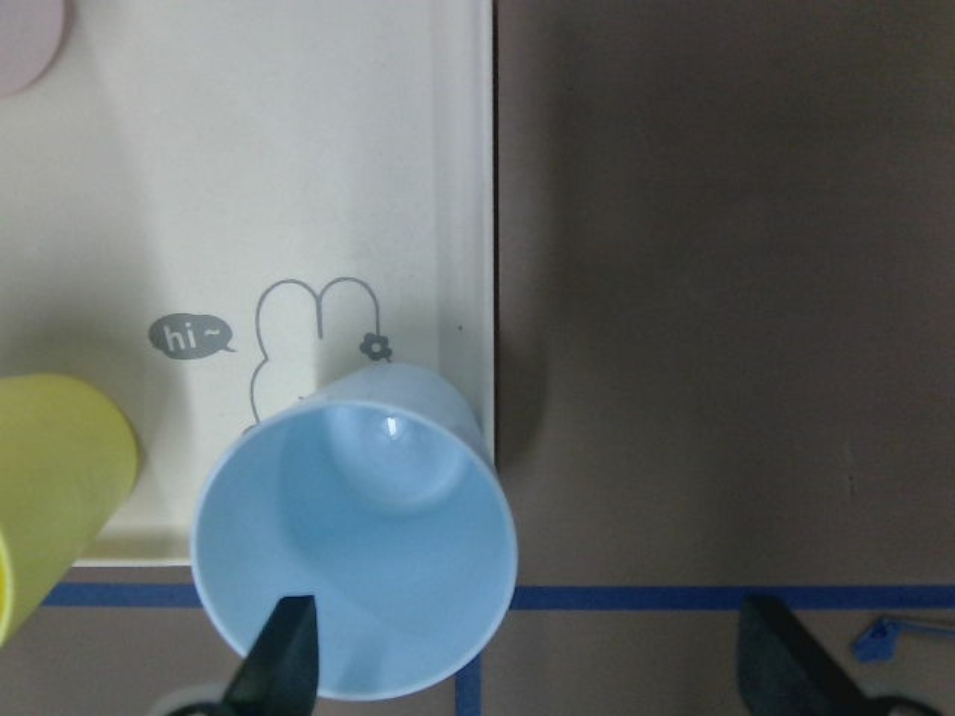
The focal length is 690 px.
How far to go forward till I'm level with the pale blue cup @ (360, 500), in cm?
Estimated 8.2 centimeters.
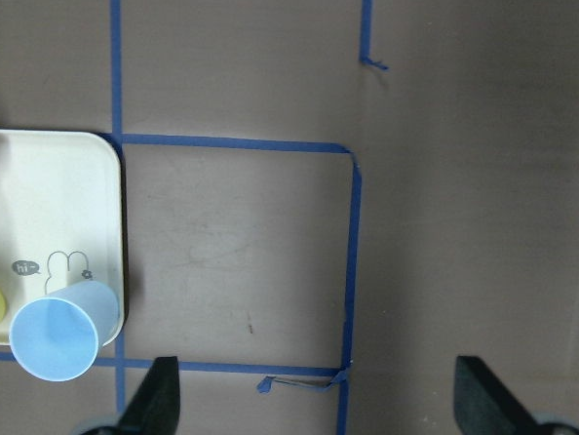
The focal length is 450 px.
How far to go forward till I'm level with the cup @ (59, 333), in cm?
Estimated 27.3 centimeters.
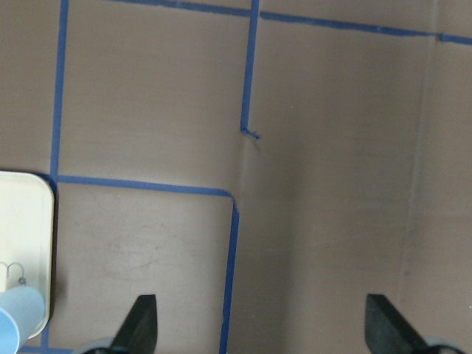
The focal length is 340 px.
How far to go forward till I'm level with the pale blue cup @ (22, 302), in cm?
Estimated 23.3 centimeters.
